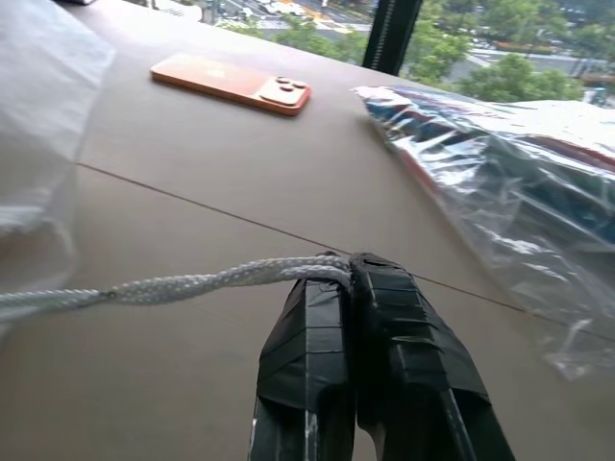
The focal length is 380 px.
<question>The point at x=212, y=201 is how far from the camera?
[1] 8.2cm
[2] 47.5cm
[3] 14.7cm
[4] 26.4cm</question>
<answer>[4]</answer>
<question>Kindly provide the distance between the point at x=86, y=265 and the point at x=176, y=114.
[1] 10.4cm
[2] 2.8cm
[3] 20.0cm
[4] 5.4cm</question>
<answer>[3]</answer>
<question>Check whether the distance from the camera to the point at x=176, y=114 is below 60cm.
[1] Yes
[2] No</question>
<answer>[1]</answer>
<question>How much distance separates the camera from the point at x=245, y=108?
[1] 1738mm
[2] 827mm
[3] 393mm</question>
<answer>[3]</answer>
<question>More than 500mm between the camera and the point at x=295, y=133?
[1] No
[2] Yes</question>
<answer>[1]</answer>
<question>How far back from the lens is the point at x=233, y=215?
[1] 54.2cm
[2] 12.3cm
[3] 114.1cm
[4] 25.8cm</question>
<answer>[4]</answer>
